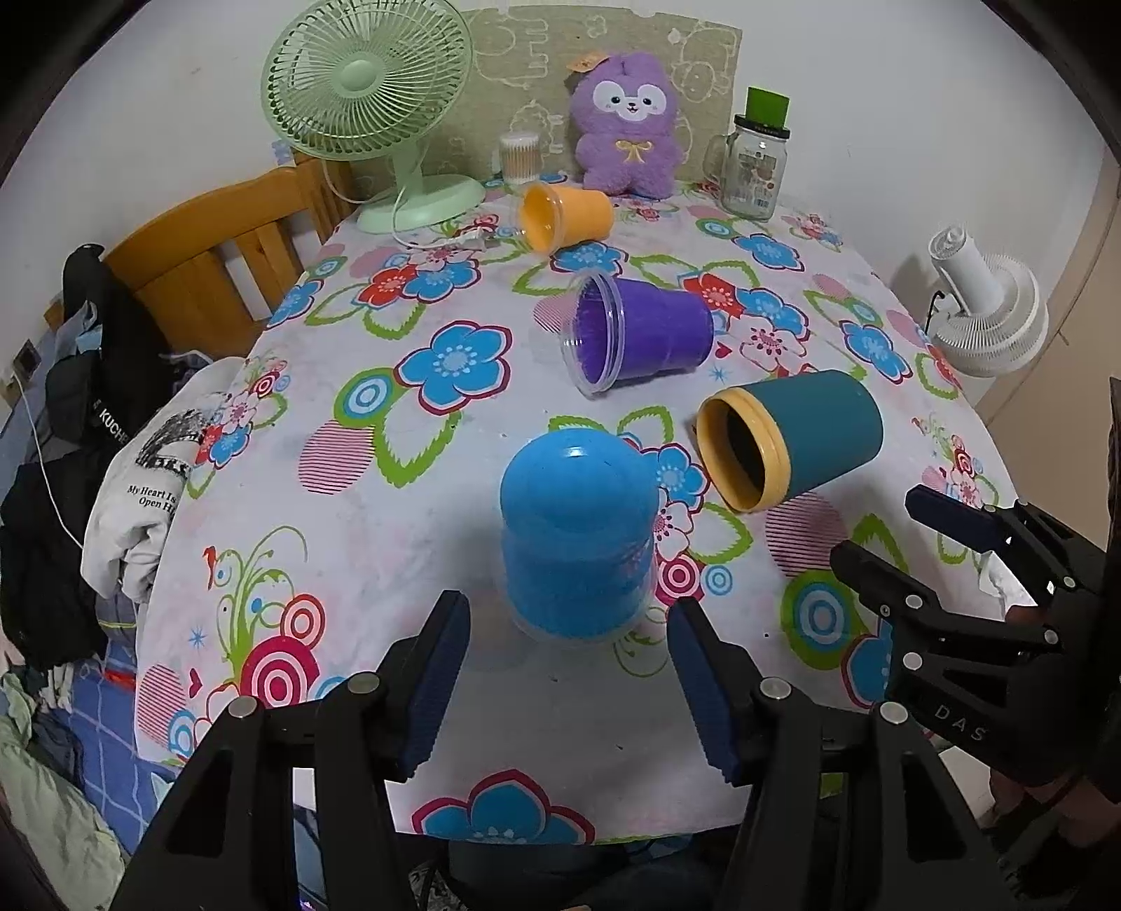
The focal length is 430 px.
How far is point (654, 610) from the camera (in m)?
0.199
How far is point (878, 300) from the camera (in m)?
0.363
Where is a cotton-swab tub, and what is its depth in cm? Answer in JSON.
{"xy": [520, 155], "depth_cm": 44.9}
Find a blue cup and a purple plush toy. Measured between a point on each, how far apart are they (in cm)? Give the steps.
Blue cup: pixel (576, 536), depth ≈ 13.2 cm
Purple plush toy: pixel (626, 127), depth ≈ 38.2 cm
Gap in the image plane ≈ 45.9 cm
Depth gap = 38.2 − 13.2 = 25.0 cm
Straight-line distance = √(gap in the image plane² + depth gap²) = √(45.9² + 25.0²) = 52.3 cm
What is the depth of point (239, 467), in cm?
24.6
